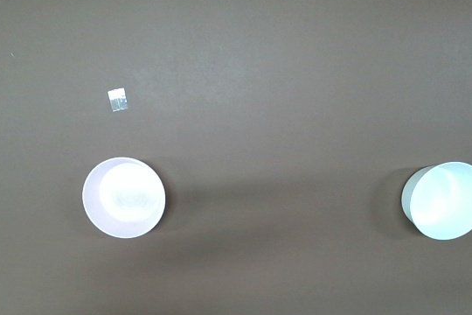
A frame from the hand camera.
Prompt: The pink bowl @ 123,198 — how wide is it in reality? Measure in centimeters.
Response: 12.2 centimeters wide.

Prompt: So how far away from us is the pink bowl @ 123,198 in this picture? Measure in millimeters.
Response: Somewhere near 526 millimeters.

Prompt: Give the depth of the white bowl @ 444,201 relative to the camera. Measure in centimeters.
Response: The depth is 53.0 centimeters.

